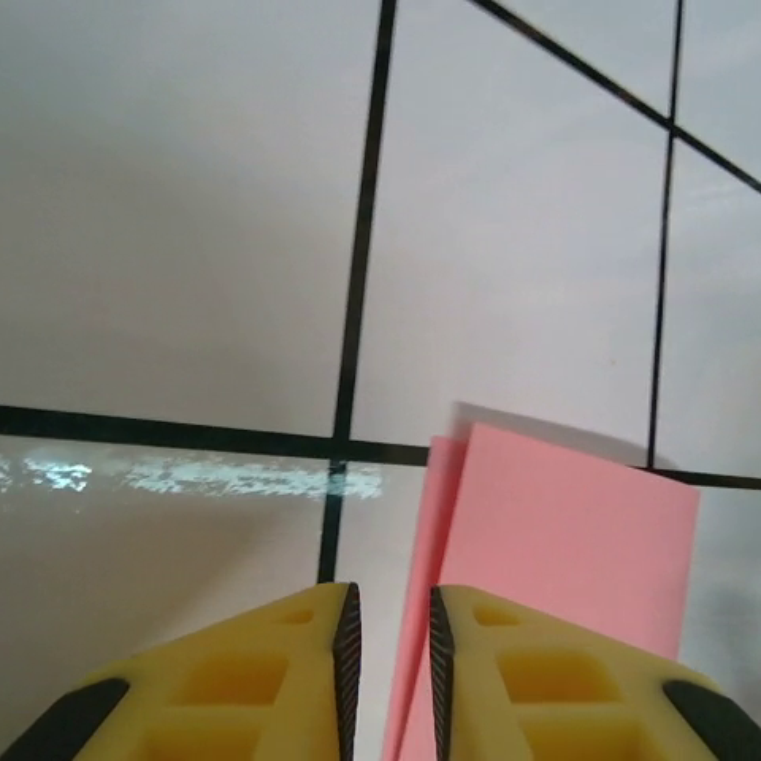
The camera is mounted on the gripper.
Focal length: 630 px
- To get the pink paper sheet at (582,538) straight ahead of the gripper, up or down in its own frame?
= down
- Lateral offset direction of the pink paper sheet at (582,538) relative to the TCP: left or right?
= right
